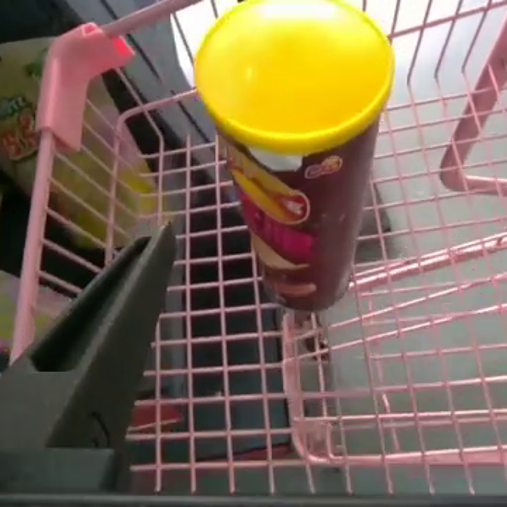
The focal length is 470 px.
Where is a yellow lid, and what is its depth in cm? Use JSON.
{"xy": [296, 58], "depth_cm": 15.9}
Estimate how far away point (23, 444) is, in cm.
6.6
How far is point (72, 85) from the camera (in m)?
0.309
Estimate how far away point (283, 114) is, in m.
0.153
